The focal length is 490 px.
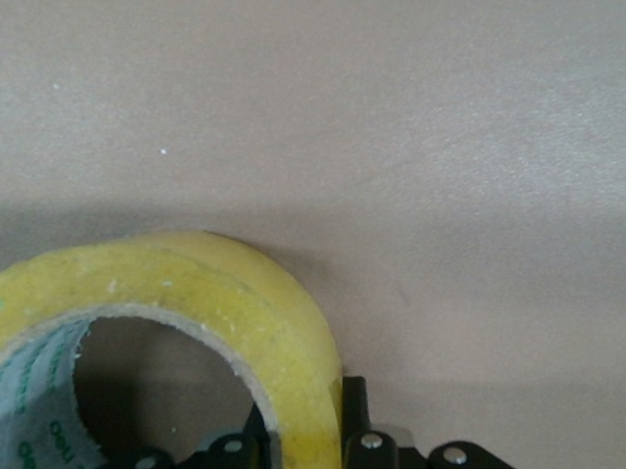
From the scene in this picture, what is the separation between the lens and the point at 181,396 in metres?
0.169

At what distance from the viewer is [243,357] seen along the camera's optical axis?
119 millimetres

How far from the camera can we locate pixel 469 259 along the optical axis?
161 mm

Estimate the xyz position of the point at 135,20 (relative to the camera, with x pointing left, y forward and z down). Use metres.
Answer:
(0.057, 0.159, -0.069)

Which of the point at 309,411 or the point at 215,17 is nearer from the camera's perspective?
the point at 309,411

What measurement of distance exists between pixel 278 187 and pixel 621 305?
0.123 metres

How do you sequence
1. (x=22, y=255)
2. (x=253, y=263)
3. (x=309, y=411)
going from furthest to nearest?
(x=22, y=255) > (x=253, y=263) > (x=309, y=411)

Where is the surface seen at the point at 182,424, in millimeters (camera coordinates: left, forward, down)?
(44, 170, 65)

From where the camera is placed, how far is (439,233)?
6.33 inches

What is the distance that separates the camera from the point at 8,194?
0.165 metres

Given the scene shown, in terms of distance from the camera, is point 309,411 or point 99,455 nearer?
point 309,411

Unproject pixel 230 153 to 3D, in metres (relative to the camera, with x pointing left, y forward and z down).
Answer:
(0.027, 0.161, -0.026)

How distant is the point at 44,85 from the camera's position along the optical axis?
16.2 centimetres

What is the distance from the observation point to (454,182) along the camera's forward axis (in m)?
0.159

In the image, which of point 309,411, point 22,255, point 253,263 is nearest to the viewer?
point 309,411

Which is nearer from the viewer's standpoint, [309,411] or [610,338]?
[309,411]

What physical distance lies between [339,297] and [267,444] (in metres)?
0.054

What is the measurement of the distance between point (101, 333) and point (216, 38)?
0.104m

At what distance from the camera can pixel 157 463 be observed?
11.2cm

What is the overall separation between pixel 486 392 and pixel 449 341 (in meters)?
0.022

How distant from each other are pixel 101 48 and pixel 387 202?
0.105 meters

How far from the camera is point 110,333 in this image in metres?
0.168

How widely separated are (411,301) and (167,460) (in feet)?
0.286
